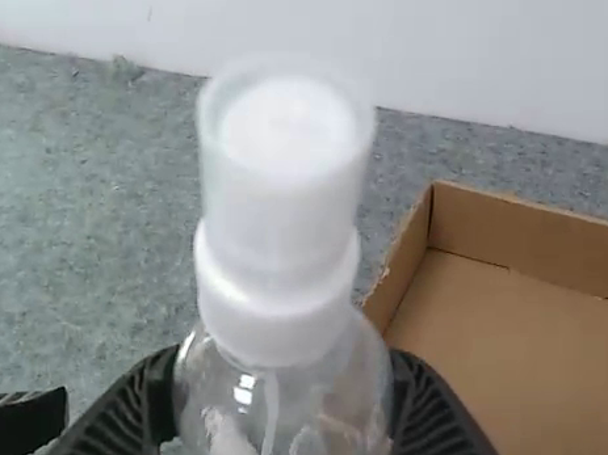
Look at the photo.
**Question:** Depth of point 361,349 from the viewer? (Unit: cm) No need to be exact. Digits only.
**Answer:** 11

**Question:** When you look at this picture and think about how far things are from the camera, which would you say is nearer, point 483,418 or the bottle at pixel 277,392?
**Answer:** bottle at pixel 277,392

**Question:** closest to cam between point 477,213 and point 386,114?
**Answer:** point 477,213

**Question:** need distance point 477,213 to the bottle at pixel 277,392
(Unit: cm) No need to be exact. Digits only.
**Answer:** 25

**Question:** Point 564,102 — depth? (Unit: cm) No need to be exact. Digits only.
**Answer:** 42

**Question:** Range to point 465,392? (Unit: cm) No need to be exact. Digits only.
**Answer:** 30

